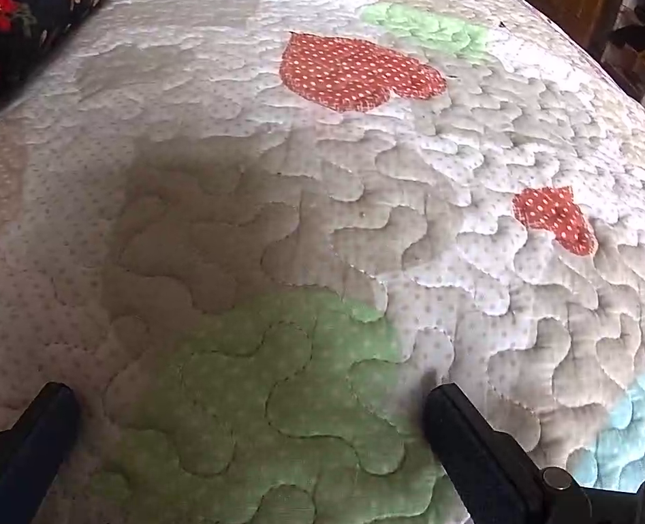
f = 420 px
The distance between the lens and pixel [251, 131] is 171 mm.
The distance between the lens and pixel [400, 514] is 93 mm.
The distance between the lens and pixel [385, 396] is 111 mm.
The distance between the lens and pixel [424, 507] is 94 mm.
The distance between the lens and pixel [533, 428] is 108 mm.
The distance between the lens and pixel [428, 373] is 116 mm.
